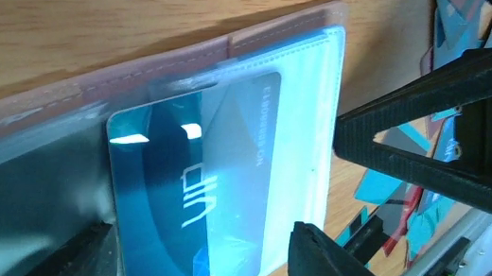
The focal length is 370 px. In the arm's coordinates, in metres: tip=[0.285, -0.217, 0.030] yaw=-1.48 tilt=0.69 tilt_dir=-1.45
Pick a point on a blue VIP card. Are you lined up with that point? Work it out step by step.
Blue VIP card: at (190, 154)
Spot straight below the gripper: (166, 210)
Offset right in the image ≈ 0.008 m
Offset up in the image ≈ 0.015 m
Image right, in the arm's axes = (cos(yaw), sin(yaw)) = (cos(-1.48), sin(-1.48)) = (0.091, -0.996)
Image up, in the arm's axes = (-sin(yaw), cos(yaw)) = (0.996, 0.091)
Move = offset right * image right + offset up * image up = 0.008 * (0.091, -0.996) + 0.015 * (0.996, 0.091) = (0.016, -0.007) m
Goal = tip + move = (0.285, -0.217) + (0.016, -0.007) = (0.301, -0.224) m
Length of the move = sqrt(0.016^2 + (-0.007)^2) = 0.017 m
Lined up (within 0.02 m)? 0.017 < 0.02, so yes
